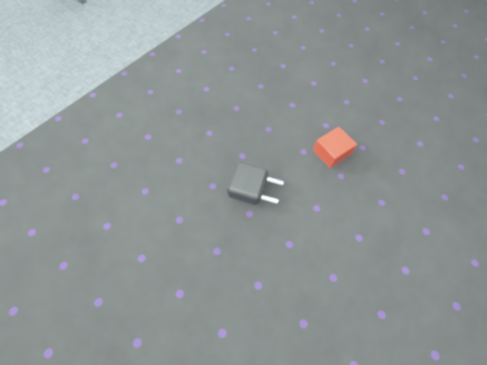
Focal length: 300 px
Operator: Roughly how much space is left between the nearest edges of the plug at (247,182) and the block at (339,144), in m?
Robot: 0.050
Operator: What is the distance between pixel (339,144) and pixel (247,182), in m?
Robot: 0.095
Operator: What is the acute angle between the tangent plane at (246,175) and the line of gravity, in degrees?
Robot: 90
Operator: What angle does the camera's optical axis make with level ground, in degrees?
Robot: 62
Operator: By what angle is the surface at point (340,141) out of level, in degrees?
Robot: 0
